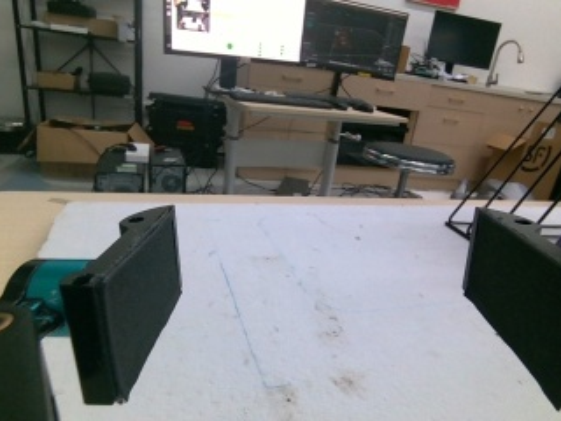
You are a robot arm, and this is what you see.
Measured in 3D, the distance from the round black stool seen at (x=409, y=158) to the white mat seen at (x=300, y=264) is 3.4 feet.
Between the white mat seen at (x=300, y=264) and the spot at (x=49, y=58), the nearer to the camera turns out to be the white mat seen at (x=300, y=264).
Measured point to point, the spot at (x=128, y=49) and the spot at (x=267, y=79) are 3.9 feet apart.
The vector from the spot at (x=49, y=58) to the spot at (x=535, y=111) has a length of 12.9 feet.
